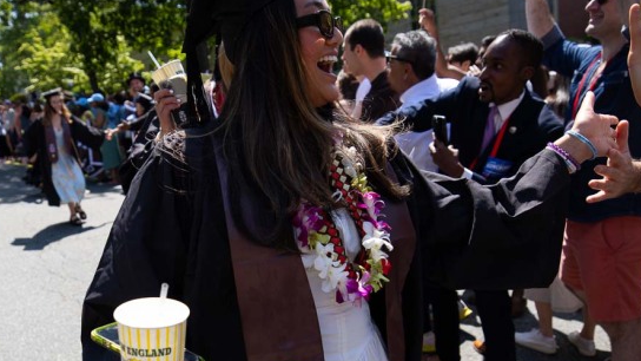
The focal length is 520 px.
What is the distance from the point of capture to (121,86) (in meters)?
23.2

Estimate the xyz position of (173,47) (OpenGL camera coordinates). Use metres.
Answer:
(-4.96, 4.42, -16.98)

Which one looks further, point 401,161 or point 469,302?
point 469,302

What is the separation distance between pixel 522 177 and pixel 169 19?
14972mm

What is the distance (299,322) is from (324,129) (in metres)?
0.55

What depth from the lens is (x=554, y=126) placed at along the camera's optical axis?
314 centimetres

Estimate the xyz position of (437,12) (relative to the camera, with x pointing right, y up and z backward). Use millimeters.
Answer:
(5726, 8504, -28086)

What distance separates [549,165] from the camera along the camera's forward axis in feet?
5.69

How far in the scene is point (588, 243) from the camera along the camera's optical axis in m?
3.01

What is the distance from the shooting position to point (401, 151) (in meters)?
1.78

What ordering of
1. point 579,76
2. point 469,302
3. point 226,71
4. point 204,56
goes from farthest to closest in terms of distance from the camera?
point 204,56 → point 469,302 → point 579,76 → point 226,71

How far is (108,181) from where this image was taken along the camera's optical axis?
12209 millimetres

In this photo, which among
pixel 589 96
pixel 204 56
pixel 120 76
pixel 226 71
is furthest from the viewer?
pixel 120 76

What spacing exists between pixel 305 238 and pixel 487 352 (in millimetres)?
2148

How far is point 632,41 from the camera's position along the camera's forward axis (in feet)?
5.80

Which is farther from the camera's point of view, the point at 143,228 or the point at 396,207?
the point at 396,207

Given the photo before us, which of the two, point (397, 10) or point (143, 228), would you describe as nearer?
point (143, 228)

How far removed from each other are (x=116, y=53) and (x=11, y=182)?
21.6 feet

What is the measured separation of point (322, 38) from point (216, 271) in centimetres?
73

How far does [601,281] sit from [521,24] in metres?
23.9

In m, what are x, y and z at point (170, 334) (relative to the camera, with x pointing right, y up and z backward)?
(-0.31, -0.31, -1.00)

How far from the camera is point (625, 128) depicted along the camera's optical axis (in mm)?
1829

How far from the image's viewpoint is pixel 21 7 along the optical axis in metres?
19.5
